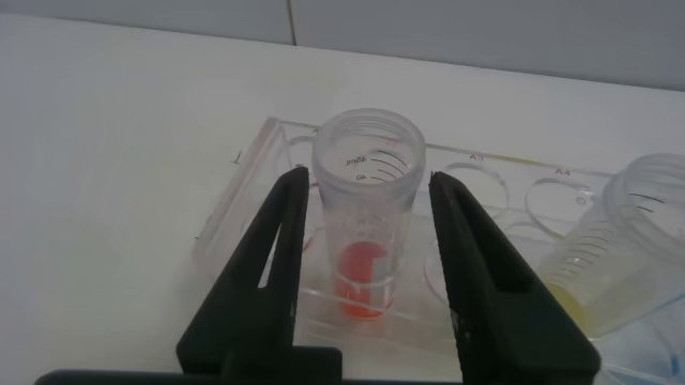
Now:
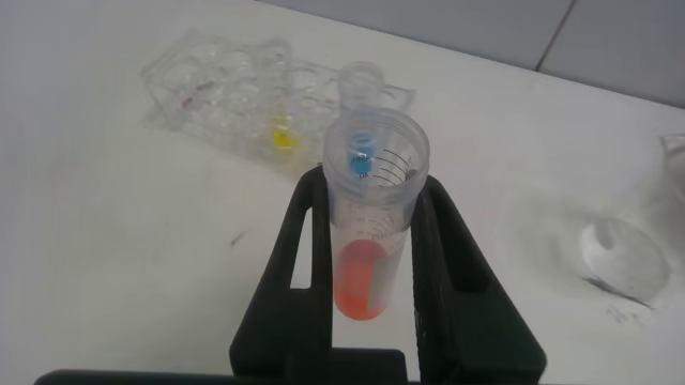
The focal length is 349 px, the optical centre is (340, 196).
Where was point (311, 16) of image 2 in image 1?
[387, 58]
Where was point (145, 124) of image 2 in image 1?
[175, 305]
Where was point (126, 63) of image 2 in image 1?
[110, 176]
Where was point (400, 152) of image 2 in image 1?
moved
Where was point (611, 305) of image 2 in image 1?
out of view
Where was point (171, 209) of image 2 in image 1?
out of view
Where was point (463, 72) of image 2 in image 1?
[671, 116]
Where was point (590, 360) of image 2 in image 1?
out of view
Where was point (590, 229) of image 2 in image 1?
out of view
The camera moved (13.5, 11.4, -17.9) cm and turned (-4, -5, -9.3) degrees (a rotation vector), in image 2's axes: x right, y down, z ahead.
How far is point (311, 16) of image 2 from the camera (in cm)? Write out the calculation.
Same point in image 1: (387, 58)
Lens distortion: small
Corrected for the turn = (387, 58) rotated by (4, 5, 9.3) degrees = (445, 39)
Shift in x = 445 - 311 = 134 px
Pixels from centre = 445 - 340 = 105 px
Depth = (focal length * move right - pixels from centre * move ahead) / shift = (349 * 13.5 - 105 * (-17.9)) / 134 = (4711.5 - (-1879.5)) / 134 = 6591 / 134 = 49.2 cm
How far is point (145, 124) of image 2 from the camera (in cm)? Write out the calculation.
Same point in image 1: (175, 305)
Lens distortion: small
Corrected for the turn = (175, 305) rotated by (4, 5, 9.3) degrees = (201, 251)
Shift in y = 251 - 124 = 127 px
Pixels from centre = 251 - 196 = 55 px
Depth = (focal length * move down - pixels from centre * move ahead) / shift = (349 * 11.4 - 55 * (-17.9)) / 127 = (3978.6 - (-984.5)) / 127 = 4963.1 / 127 = 39.1 cm
